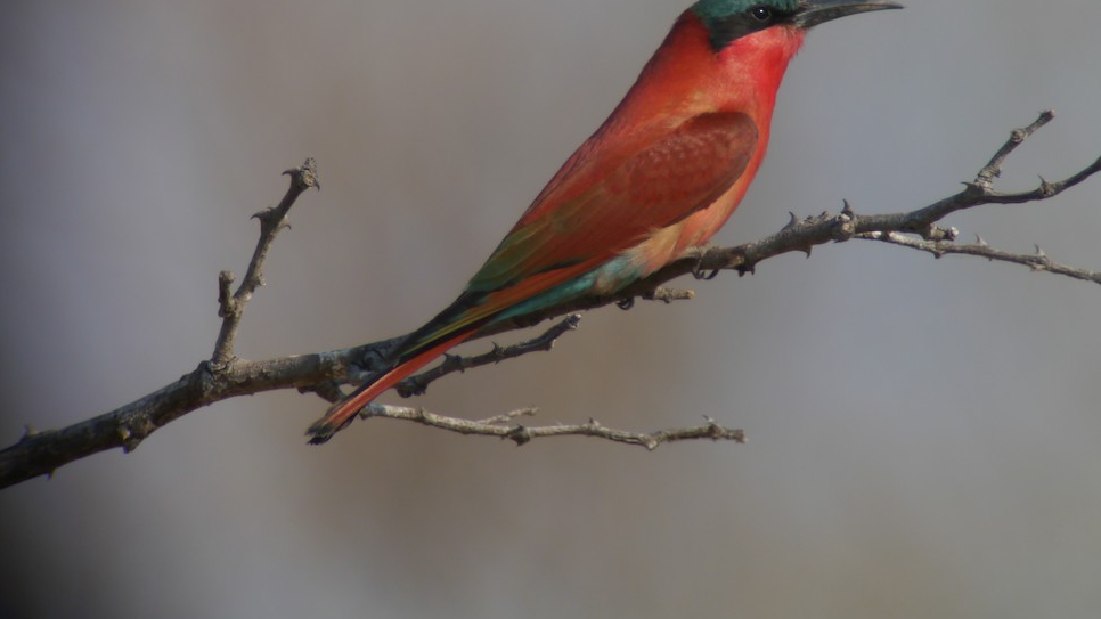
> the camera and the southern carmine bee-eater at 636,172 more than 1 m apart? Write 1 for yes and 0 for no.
0
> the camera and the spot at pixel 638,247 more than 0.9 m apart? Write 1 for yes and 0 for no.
0
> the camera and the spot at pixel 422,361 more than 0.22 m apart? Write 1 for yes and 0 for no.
1
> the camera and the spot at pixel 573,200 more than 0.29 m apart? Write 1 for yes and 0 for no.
1
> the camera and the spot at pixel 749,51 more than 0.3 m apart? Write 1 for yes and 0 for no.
1
